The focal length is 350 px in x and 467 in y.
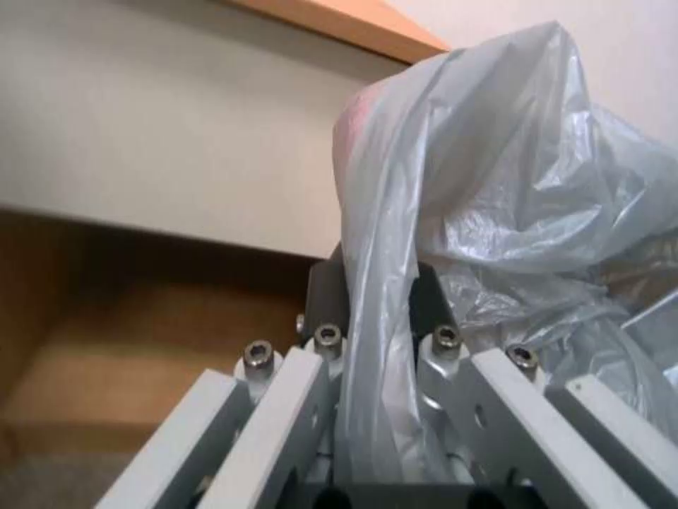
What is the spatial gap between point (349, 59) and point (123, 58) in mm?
154

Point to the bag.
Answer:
(494,190)

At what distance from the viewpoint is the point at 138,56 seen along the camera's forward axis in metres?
0.23

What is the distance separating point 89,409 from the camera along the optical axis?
388 mm

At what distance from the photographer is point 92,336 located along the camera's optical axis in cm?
44.5

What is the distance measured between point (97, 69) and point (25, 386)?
0.32 metres

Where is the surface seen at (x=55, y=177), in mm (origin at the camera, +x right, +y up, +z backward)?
(-214, 43, -255)

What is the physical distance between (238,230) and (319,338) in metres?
0.22

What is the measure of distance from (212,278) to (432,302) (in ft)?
1.71

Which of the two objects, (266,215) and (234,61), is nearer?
(234,61)

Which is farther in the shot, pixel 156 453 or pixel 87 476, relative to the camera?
pixel 87 476

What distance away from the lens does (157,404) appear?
41.3 centimetres

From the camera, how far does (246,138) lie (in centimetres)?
26.6

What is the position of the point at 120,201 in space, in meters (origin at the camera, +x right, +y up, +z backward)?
(-0.175, 0.031, -0.271)

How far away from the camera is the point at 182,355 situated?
0.46 m

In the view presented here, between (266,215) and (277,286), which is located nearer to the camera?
(266,215)

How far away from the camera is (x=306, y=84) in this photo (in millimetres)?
255

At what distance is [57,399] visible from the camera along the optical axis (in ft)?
1.27
